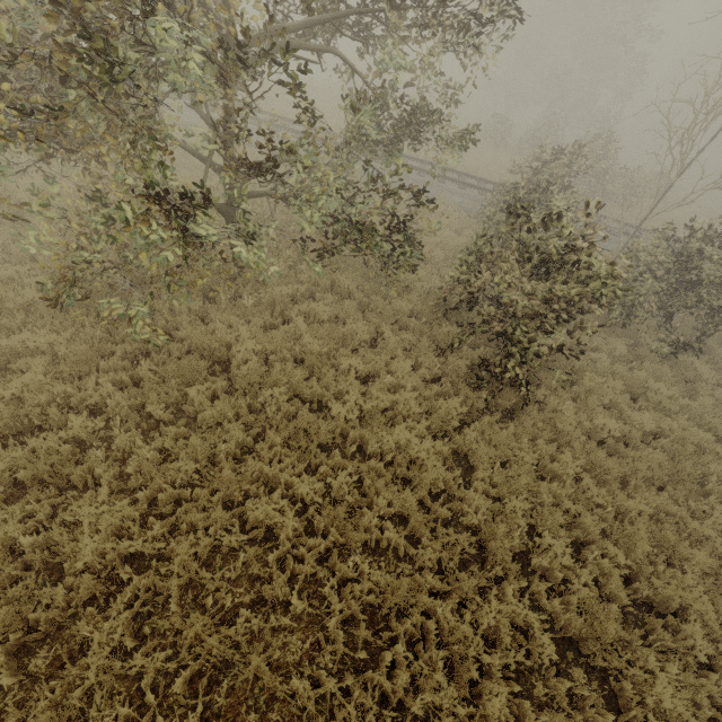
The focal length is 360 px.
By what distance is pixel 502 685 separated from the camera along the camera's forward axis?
4.22 metres

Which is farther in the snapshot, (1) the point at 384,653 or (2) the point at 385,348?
(2) the point at 385,348

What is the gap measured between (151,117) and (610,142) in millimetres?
23790

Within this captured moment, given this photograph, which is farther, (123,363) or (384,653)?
(123,363)

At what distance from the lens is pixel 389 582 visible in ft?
15.3

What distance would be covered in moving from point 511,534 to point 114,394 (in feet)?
21.8

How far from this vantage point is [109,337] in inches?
260

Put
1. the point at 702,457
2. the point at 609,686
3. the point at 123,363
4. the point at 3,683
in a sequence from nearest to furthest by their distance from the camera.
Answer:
the point at 3,683
the point at 609,686
the point at 123,363
the point at 702,457

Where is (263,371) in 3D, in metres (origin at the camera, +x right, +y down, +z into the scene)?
(-1.78, 0.20, 6.59)

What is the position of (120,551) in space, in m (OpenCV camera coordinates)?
(-2.91, 2.30, 4.37)

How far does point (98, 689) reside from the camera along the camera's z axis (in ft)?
12.2

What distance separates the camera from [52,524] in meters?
4.27

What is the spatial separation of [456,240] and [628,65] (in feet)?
106

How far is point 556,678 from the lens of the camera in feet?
15.1

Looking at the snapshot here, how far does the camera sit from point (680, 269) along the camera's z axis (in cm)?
952

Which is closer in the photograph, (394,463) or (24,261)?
(394,463)

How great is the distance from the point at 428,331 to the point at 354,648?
6.04 meters

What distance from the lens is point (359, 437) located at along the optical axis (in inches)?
252

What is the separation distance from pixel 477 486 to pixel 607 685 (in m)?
2.83

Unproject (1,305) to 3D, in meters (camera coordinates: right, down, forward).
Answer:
(-6.23, -0.97, 6.26)

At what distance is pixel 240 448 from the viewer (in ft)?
19.5

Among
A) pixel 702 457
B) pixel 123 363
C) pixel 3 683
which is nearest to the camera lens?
pixel 3 683

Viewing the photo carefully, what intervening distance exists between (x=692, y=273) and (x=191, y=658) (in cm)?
1360
